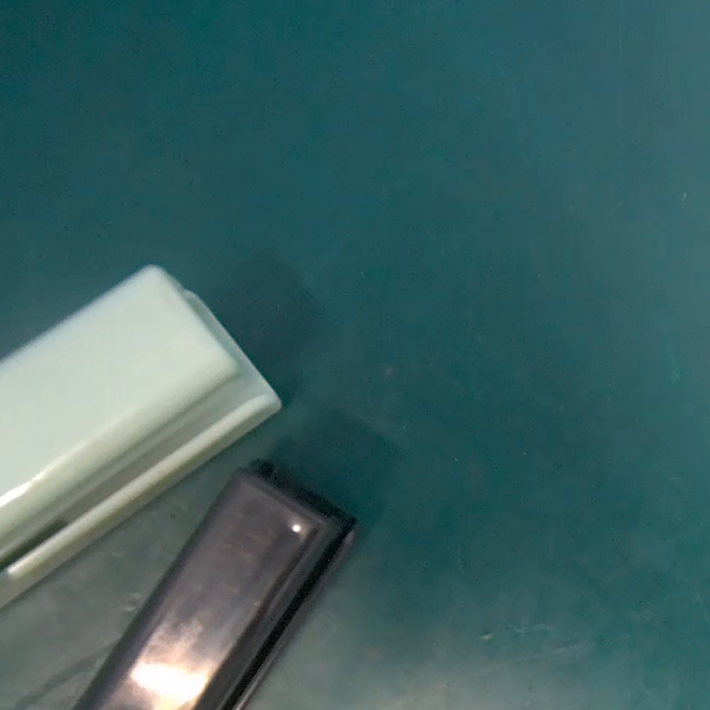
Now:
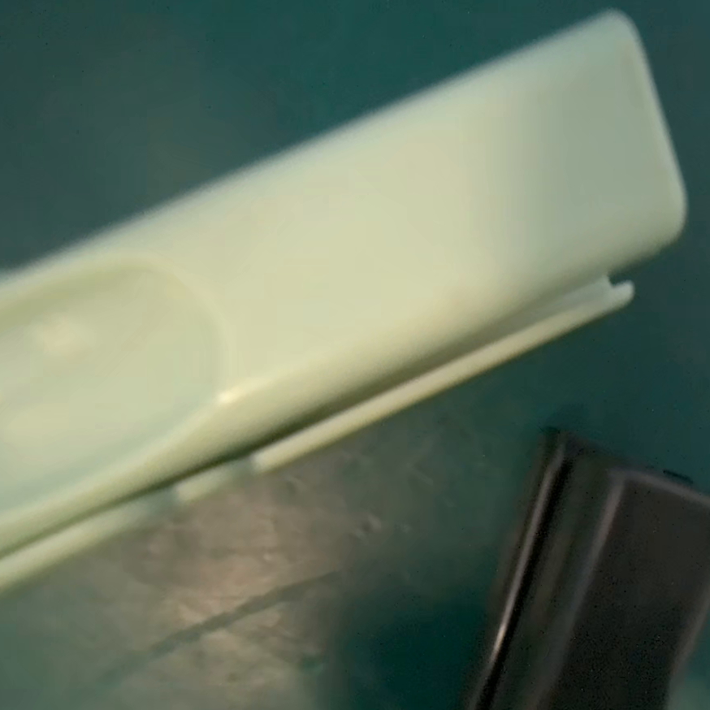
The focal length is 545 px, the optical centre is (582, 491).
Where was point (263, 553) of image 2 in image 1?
[54, 641]
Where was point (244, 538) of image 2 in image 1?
[35, 634]
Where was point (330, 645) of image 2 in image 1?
hidden
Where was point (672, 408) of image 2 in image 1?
[353, 462]
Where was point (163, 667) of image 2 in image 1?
out of view
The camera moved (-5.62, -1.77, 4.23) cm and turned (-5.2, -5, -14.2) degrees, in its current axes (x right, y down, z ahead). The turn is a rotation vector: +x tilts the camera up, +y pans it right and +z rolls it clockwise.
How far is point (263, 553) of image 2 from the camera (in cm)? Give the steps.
In image 1: (54, 641)
Lens distortion: small, but non-square pixels can throw off triangulation
Estimated depth ≈ 8.6 cm
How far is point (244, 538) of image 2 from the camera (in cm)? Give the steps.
In image 1: (35, 634)
Lens distortion: small, but non-square pixels can throw off triangulation
Estimated depth ≈ 8.5 cm
